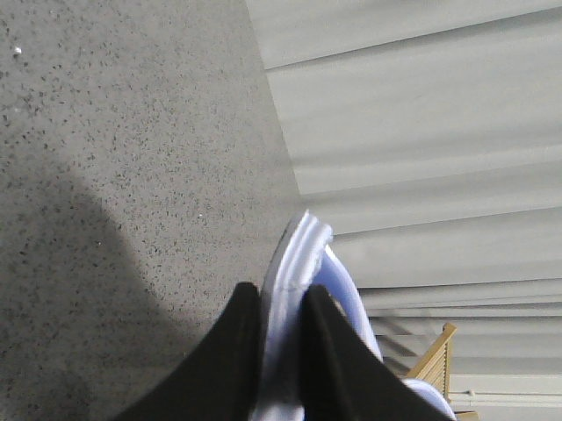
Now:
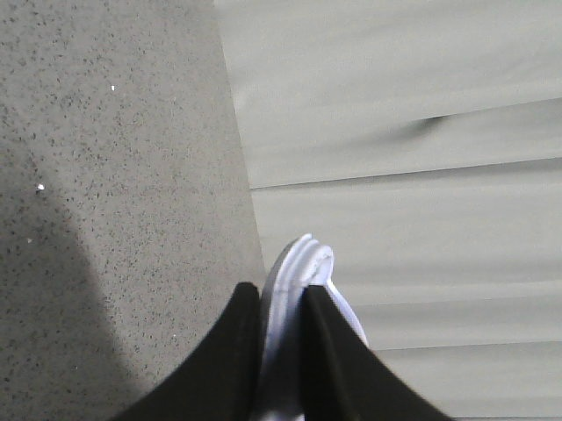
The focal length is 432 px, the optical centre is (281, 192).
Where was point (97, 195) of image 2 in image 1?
[90, 64]
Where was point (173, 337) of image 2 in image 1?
[198, 216]
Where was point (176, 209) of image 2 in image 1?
[184, 86]
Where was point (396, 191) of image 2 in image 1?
[424, 57]
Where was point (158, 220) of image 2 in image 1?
[166, 97]
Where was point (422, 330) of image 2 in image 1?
[450, 204]
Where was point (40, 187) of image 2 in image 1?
[21, 50]
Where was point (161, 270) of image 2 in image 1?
[176, 150]
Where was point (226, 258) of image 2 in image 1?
[245, 141]
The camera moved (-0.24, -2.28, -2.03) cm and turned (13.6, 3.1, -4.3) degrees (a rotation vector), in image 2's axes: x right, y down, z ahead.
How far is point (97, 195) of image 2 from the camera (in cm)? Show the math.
Match in image 1: (90, 64)
Lens distortion: small
Without the rotation = (90, 64) rotated by (-13.6, -3.1, 4.3) degrees = (77, 154)
Parallax in y = 154 - 195 = -41 px
Pixels from centre = 154 - 192 = -38 px
Depth = (focal length * move down - pixels from centre * move ahead) / parallax = (432 * (-2.28) - (-38) * (-2.03)) / (-41) = (-984.96 - 77.14) / (-41) = -1062.1 / (-41) = 25.9 cm
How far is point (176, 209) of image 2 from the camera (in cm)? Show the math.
Match in image 1: (184, 86)
Lens distortion: small
Without the rotation = (184, 86) rotated by (-13.6, -3.1, 4.3) degrees = (167, 182)
Parallax in y = 182 - 209 = -27 px
Pixels from centre = 182 - 192 = -10 px
Depth = (focal length * move down - pixels from centre * move ahead) / parallax = (432 * (-2.28) - (-10) * (-2.03)) / (-27) = (-984.96 - 20.3) / (-27) = -1005.26 / (-27) = 37.2 cm
